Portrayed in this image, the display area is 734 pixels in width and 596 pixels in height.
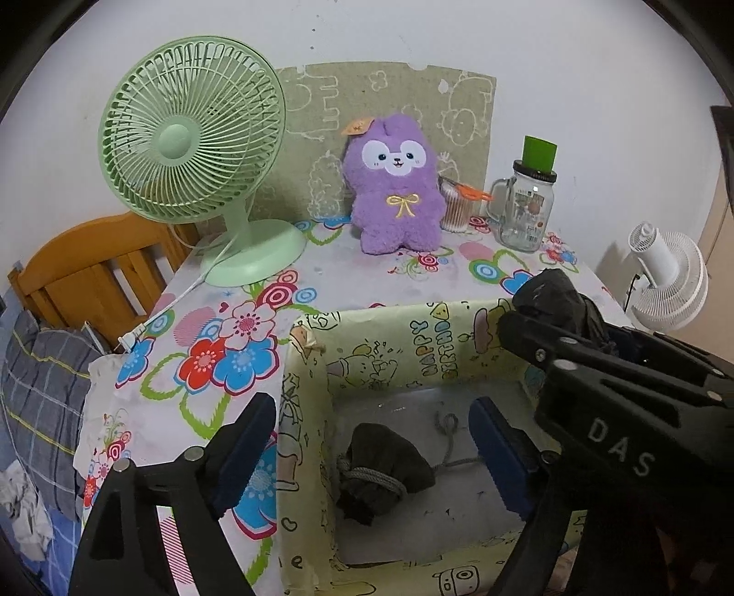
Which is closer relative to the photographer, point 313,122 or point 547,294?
point 547,294

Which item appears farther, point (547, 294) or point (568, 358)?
point (547, 294)

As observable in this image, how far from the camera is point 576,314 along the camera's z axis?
0.337 feet

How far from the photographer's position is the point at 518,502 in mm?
60

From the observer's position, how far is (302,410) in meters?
0.134

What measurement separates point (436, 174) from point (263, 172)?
24.9 centimetres

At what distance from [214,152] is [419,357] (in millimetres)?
259

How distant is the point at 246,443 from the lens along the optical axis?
0.264 feet

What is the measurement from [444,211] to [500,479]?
0.388 meters

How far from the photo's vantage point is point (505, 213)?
391mm

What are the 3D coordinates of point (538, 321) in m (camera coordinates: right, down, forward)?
(0.073, 0.000, 0.108)

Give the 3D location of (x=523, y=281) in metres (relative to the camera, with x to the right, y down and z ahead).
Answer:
(0.214, -0.055, 0.350)

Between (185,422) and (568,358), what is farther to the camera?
(185,422)

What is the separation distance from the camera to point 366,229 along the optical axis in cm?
38.0

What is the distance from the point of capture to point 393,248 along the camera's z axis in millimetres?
389

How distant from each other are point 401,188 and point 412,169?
3.5 cm

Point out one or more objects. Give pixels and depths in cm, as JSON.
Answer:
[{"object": "box", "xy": [317, 412], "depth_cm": 15.9}]

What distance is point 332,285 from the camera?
348mm
